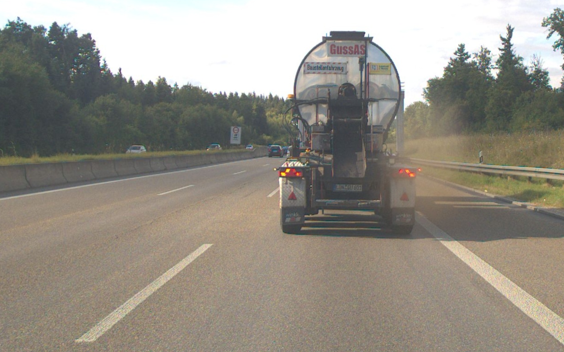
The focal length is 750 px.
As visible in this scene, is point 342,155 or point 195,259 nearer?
point 195,259

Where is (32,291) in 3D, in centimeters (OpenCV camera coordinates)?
(-261, 115, 810)

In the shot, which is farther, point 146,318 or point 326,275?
point 326,275

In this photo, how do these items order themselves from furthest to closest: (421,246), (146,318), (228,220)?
(228,220), (421,246), (146,318)

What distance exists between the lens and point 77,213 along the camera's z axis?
17.1 m

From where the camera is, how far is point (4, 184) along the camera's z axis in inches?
956

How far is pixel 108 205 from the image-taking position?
19.3 m

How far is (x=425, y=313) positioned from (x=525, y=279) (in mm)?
2323

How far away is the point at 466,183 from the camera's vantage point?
3059cm

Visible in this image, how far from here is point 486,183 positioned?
28.4m

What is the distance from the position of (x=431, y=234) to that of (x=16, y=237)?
7067 mm

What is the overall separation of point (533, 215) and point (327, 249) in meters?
7.75

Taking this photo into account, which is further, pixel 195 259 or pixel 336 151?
pixel 336 151

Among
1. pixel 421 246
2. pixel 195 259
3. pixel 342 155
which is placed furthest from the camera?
pixel 342 155

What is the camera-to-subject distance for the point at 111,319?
677cm

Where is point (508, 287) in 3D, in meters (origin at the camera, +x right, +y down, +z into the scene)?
(2.52, 1.19, 8.19)

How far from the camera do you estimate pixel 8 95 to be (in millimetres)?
71834

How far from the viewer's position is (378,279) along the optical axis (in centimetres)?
878

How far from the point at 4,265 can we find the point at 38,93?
74939 millimetres

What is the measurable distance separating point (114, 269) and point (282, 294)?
2.63m

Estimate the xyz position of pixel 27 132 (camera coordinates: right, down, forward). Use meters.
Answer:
(-26.56, -4.37, 80.50)

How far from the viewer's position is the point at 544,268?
31.0 ft

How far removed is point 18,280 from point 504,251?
678 cm
